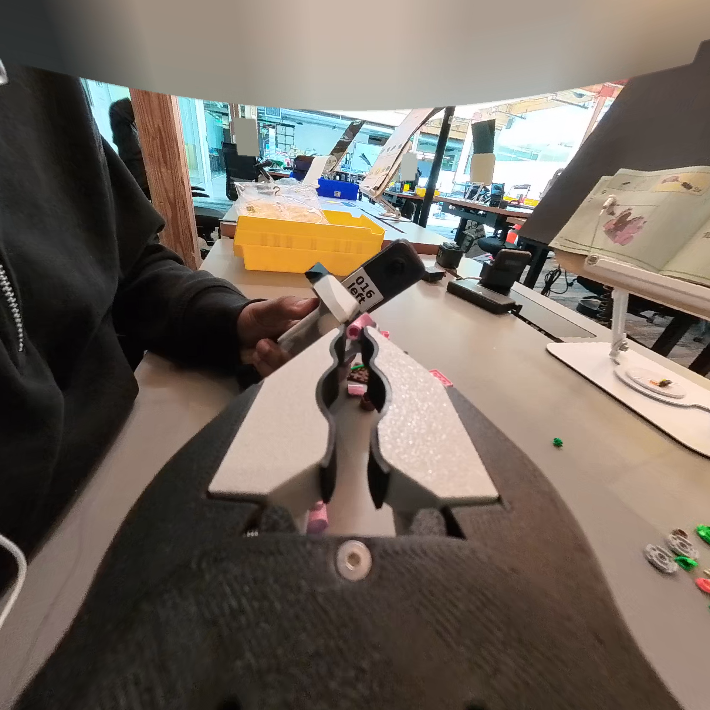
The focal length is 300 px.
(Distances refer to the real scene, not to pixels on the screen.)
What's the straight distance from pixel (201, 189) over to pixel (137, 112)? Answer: 0.80 metres
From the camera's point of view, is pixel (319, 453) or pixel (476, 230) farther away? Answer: pixel (476, 230)
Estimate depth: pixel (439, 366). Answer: 0.38 metres
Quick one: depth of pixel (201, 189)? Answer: 2.24 metres
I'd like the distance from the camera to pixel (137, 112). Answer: 1.45 metres
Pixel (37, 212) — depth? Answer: 0.18 metres
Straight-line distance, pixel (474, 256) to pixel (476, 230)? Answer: 0.30 metres
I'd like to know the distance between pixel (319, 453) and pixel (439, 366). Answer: 0.33 metres
